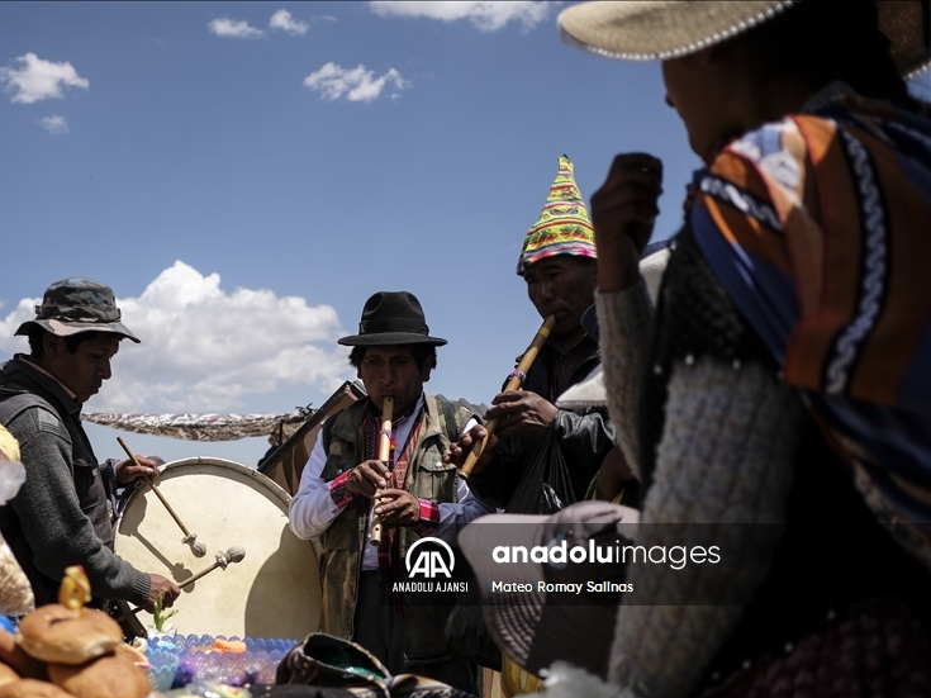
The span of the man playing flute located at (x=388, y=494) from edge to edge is 0.5 m.
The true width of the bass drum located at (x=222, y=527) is 0.7 m.
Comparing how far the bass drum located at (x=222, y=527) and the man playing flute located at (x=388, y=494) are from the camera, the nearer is the man playing flute.
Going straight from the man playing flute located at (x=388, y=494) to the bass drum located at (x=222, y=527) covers 1.0 m.
